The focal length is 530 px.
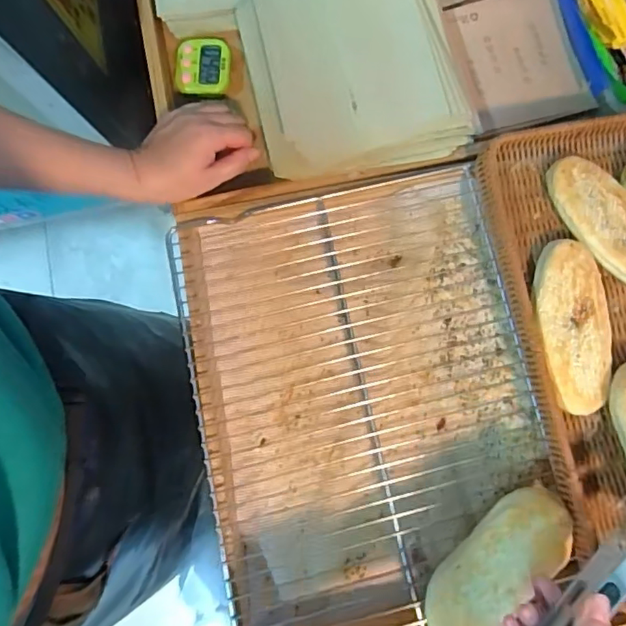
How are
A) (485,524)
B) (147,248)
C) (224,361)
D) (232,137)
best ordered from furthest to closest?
(147,248), (224,361), (232,137), (485,524)

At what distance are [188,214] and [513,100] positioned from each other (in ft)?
1.205

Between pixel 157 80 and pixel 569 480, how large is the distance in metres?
0.547

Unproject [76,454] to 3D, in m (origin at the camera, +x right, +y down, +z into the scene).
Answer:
(-0.165, 0.097, 0.401)

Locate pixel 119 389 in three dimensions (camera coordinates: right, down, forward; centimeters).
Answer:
(-16.8, 6.4, 49.1)

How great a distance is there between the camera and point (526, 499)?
1.449ft

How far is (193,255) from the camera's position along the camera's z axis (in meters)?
0.512

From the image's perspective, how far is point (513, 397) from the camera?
510mm

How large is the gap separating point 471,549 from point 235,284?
0.324 m

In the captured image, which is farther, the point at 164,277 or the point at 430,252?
the point at 164,277

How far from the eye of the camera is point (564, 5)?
1.658ft

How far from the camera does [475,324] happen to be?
529 millimetres

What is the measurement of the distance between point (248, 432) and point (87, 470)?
0.503ft

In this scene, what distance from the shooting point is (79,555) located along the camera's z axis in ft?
1.354

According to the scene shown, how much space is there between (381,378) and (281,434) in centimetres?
11.1

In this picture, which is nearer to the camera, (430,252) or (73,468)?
(73,468)

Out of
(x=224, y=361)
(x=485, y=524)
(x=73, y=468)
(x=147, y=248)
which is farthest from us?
(x=147, y=248)

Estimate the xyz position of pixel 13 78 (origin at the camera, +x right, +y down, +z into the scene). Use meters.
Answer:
(-0.388, -0.309, 0.696)

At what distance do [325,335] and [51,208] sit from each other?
88.1cm

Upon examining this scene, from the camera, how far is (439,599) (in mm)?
436

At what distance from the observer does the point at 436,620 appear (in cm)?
43.3

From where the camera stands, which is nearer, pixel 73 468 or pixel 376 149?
pixel 73 468

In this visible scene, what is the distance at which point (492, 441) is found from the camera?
522 mm
